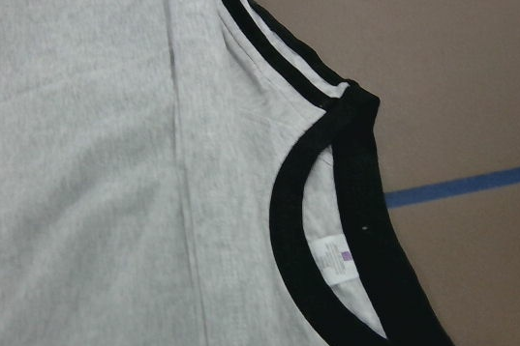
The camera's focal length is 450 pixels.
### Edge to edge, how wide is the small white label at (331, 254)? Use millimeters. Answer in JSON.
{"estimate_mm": 19}

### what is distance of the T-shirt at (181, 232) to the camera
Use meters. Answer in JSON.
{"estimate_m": 0.257}

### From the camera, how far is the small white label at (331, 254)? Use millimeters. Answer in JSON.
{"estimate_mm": 249}

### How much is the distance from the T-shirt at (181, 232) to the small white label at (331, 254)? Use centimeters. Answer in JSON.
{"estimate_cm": 8.6}

